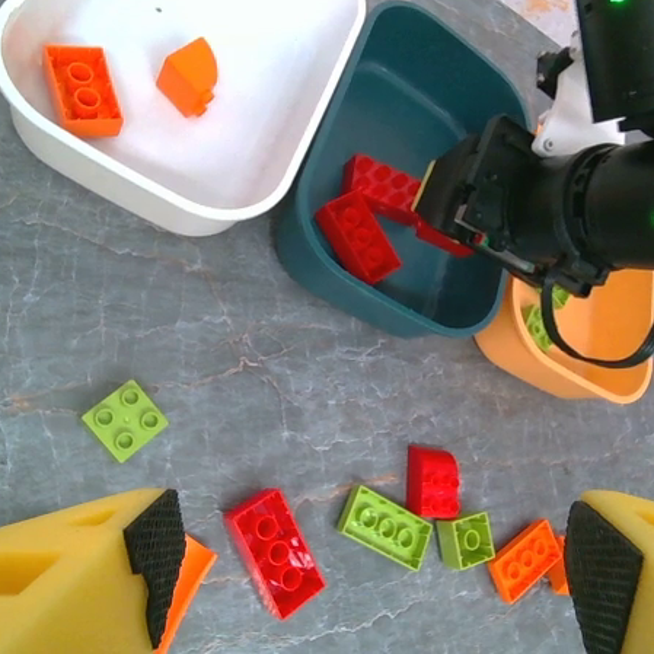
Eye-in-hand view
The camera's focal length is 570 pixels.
(1) The green brick near (x=372, y=519) and the white tub near (x=278, y=16): which one is farther from the gripper's fingertips?
Solution: white tub
(2) Which side of the orange brick near (x=517, y=567) are the gripper jaws on in the image, right or left?
Solution: left
(3) The white tub near (x=278, y=16) is the goal: which vertical direction on screen gets the orange brick near (x=517, y=567) there?
Solution: up
